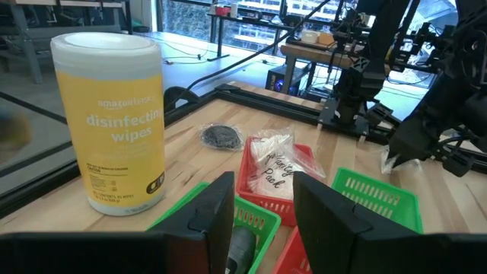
What's the along-axis gap between the gripper tips and the red basket @ 279,205? I need it in cm. The approach-axis offset between the TCP and the red basket @ 279,205 is 18.0 centimetres.
how much do i slide the jaws over and up or down so they're lined up on the red basket @ 279,205
I need it in cm. Aligning the claw with the red basket @ 279,205 in the gripper frame takes 3.5 centimetres right and 13.8 centimetres down.
